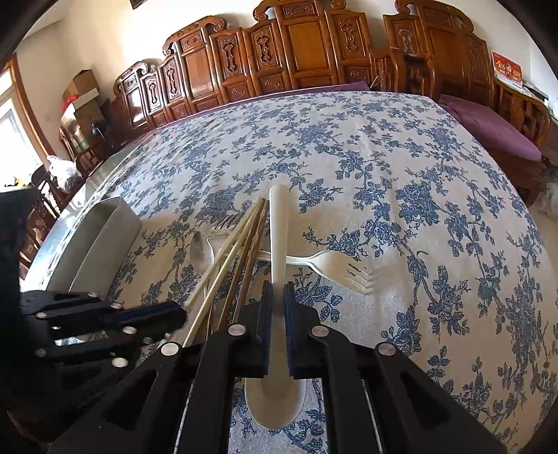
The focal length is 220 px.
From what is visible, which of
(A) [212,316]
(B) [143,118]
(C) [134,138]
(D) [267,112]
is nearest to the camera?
(A) [212,316]

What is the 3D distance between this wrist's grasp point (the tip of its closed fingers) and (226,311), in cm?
5.7

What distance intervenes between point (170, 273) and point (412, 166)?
1.028ft

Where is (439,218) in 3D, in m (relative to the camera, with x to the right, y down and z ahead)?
(0.160, -0.017, 0.169)

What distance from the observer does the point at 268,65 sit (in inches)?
37.02

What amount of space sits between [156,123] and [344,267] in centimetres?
180.8

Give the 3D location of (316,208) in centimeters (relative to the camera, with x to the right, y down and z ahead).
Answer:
(3.9, -2.7, 21.5)

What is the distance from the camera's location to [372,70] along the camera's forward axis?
78.2cm

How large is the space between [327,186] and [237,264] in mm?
130

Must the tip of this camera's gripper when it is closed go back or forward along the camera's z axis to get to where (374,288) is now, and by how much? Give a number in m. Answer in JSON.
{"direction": "forward", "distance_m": 0.019}

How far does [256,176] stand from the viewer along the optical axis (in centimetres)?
27.6

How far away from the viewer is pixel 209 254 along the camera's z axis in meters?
0.205

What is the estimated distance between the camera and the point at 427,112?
1.081ft

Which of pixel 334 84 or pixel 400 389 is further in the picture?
pixel 334 84

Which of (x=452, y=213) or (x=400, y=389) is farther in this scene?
(x=452, y=213)

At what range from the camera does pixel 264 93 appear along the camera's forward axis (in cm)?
106.1

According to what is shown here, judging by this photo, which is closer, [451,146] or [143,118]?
[451,146]

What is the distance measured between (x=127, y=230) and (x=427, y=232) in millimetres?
358

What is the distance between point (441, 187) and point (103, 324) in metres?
0.338

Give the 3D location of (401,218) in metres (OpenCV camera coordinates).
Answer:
(0.119, -0.016, 0.181)

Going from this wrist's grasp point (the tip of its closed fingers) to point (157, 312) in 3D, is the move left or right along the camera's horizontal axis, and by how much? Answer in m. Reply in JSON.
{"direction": "left", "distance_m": 0.082}

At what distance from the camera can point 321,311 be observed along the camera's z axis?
0.486 feet

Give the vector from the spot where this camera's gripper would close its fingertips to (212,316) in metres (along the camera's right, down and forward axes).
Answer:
(-0.054, 0.029, 0.032)

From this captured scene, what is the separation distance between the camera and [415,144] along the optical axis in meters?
0.255

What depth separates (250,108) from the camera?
0.524 metres

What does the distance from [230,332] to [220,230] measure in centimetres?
15.2

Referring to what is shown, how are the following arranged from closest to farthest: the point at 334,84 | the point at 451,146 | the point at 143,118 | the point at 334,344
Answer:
1. the point at 334,344
2. the point at 451,146
3. the point at 334,84
4. the point at 143,118
